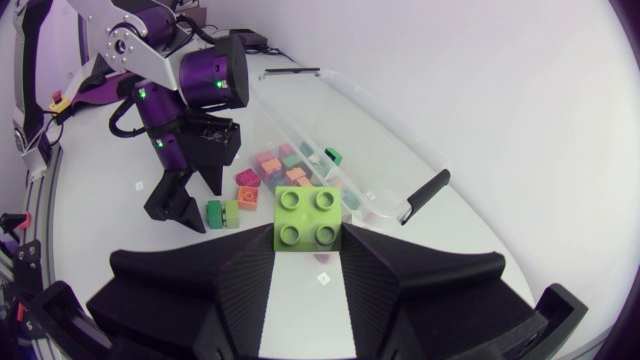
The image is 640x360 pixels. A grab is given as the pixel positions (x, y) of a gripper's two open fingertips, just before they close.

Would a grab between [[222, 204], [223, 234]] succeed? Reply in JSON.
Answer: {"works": false, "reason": "blocked"}

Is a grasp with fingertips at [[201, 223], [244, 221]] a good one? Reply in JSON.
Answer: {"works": true}

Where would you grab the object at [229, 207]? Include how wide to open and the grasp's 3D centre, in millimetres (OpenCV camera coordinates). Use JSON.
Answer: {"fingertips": [[200, 217], [245, 218]], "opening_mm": 70, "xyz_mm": [-134, 75, 322]}

